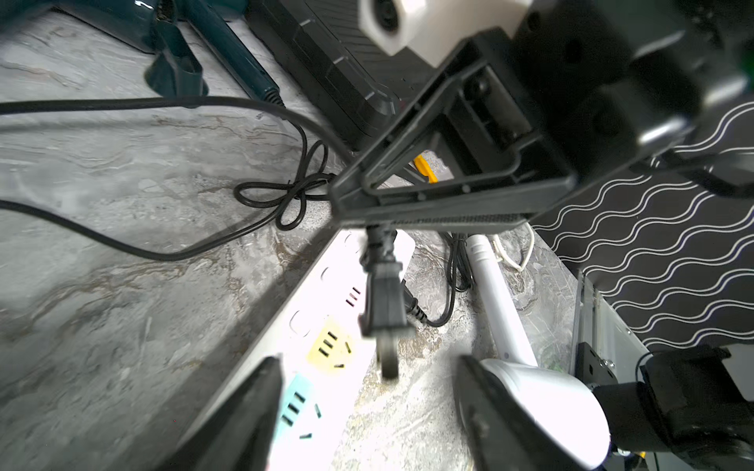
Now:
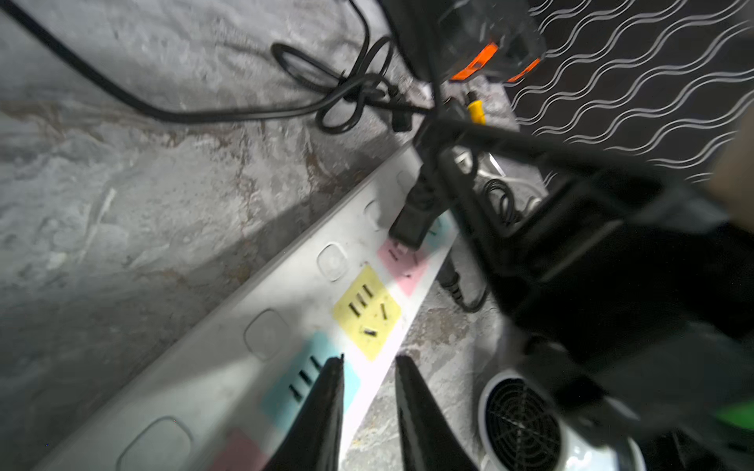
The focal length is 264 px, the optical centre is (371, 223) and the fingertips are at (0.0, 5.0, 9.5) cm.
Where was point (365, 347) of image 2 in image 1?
[336, 377]
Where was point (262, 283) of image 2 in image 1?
[253, 350]
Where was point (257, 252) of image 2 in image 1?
[251, 330]
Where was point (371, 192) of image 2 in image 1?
[326, 259]
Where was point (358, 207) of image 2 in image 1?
[317, 274]
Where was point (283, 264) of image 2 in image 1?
[266, 334]
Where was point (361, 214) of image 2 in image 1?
[319, 280]
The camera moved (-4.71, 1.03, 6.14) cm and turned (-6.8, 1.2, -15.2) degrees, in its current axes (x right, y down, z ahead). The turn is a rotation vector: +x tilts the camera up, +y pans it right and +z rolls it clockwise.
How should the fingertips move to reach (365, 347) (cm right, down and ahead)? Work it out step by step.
Same point in image 1: (336, 377)
Lens distortion: small
With the camera's turn undone = (336, 377) rotated by (6.8, -1.2, 15.2) degrees = (299, 324)
Parallax in x = 299 − 365 = -66 px
Pixels from centre = 299 − 371 = -72 px
Depth = (focal length × move right − pixels from centre × move ahead) ÷ parallax = (264 × (-4.71) − (-72) × 6.14) ÷ (-66) = (-1243.44 − (-442.08)) ÷ (-66) = -801.36 ÷ (-66) = 12.1 cm
Right of the camera ≈ -0.3 cm
Down from the camera ≈ 5.3 cm
From the fingertips = (right, down, depth) − fingertips = (-0.3, 5.3, 12.1) − (0.0, 5.0, 9.5) = (-0.3, 0.3, 2.6) cm
Would closing now pinch that exact spot? no
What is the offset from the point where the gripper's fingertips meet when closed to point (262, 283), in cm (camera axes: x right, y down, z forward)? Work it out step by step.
Same point in image 1: (253, 350)
Lens distortion: small
With the camera's turn undone = (253, 350) rotated by (6.8, -1.2, 15.2) degrees = (227, 281)
Parallax in x = 227 − 262 = -35 px
Pixels from centre = 227 − 371 = -144 px
Depth = (focal length × move right − pixels from centre × move ahead) ÷ parallax = (264 × (-4.71) − (-144) × 6.14) ÷ (-35) = (-1243.44 − (-884.16)) ÷ (-35) = -359.28 ÷ (-35) = 10.3 cm
Right of the camera = (x − centre x) × depth ÷ focal length = (262 − 371) × 10.3 ÷ 264 = -4.3 cm
Down from the camera = (y − centre y) × depth ÷ focal length = (283 − 223) × 10.3 ÷ 264 = 2.3 cm
From the fingertips = (right, down, depth) − fingertips = (-4.3, 2.3, 10.3) − (0.0, 5.0, 9.5) = (-4.3, -2.7, 0.8) cm
Would closing now pinch that exact spot? no
